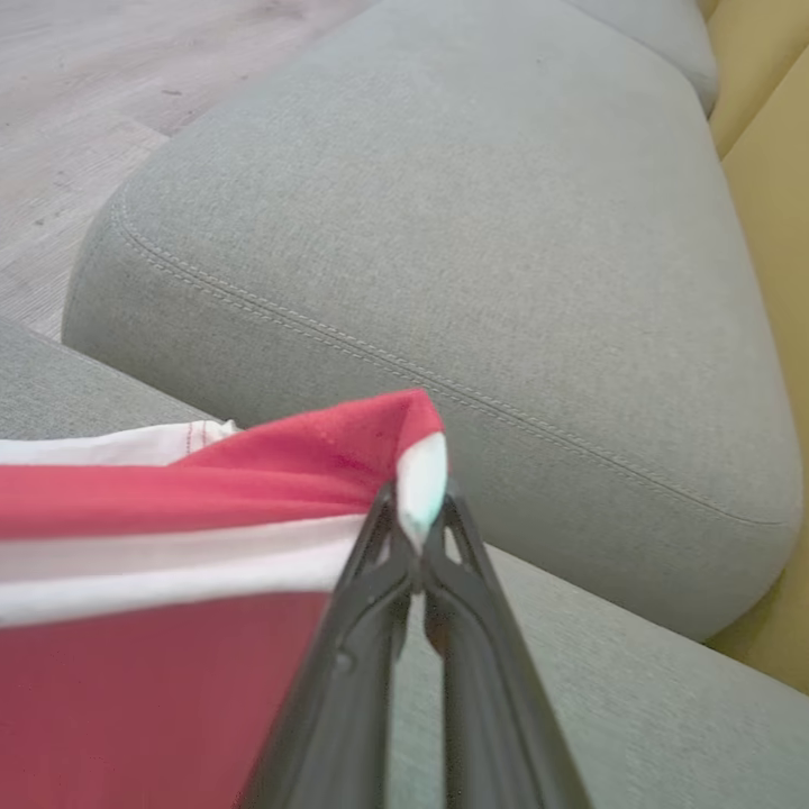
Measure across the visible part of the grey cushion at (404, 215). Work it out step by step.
Actual size ≈ 50.5 cm
Endpoints: (200, 119), (785, 394)
Apparent size = √((785 - 200)² + (394 - 119)²) = 646 px
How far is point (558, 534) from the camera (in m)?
0.381
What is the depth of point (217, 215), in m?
0.346
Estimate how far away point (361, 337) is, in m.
0.345
